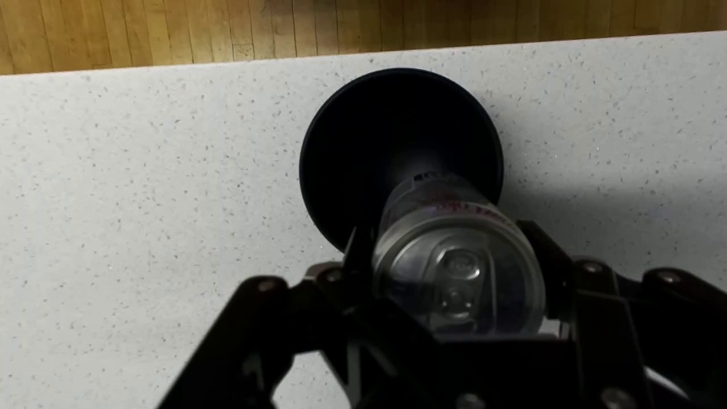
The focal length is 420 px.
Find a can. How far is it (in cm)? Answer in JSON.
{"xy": [460, 258], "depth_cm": 14.0}
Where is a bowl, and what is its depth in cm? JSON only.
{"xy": [368, 136], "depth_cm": 28.1}
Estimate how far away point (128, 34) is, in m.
1.157
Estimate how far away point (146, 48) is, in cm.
116.4
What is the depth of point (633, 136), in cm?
29.7
